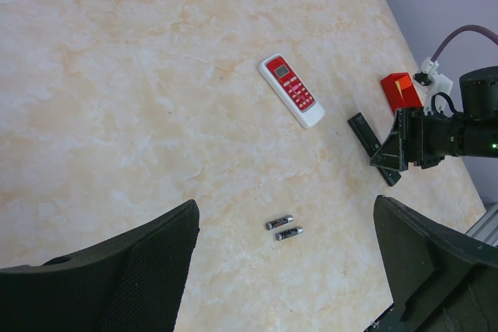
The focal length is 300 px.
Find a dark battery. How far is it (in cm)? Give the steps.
Pixel: (286, 219)
Edges: (265, 227), (293, 217)
Apparent size = √((293 - 265)² + (227 - 217)²) = 30 px
True size ≈ 4.4 cm
Distance = focal length × true size / apparent size = 300 × 4.4 / 30 = 44.0 cm
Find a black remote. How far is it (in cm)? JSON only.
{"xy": [357, 122], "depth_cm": 56.2}
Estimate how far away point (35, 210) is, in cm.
29.4
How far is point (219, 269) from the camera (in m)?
0.37
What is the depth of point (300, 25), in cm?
58.0
